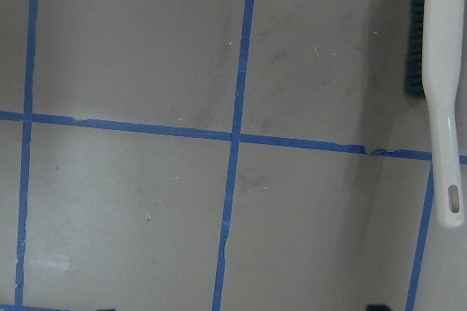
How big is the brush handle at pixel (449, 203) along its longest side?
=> Approx. 12.3 cm.
